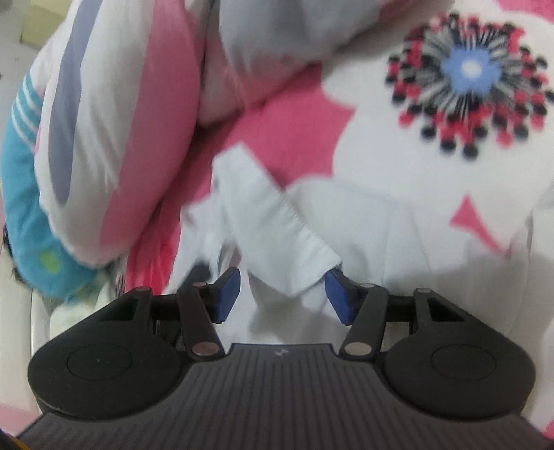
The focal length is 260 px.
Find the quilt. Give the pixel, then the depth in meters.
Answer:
[114,145], 0.224 meters

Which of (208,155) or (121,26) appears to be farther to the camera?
(208,155)

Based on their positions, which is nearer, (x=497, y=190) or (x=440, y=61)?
(x=497, y=190)

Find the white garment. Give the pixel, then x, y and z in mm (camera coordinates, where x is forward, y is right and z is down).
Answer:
(277, 221), at (175, -3, 4)

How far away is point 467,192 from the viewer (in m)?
0.125

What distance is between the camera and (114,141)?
0.221 metres

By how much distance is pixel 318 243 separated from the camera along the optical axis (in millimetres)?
159

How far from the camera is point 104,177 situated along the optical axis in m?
0.236

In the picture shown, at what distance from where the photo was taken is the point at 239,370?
53 millimetres

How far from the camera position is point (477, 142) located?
124mm

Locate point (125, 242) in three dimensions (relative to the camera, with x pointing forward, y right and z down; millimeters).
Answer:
(336, -235, 40)

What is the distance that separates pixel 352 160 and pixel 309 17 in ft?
0.408

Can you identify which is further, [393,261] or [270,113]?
[270,113]

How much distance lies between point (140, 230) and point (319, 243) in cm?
30.1

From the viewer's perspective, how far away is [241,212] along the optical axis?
0.187m

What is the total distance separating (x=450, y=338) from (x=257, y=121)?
27.2 centimetres

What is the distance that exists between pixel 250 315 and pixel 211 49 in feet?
0.809

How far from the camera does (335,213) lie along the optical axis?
0.180 meters

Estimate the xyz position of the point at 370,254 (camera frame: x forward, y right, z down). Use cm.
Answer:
(15.6, 5.7, 2.5)

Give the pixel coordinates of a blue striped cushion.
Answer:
(24, 180)
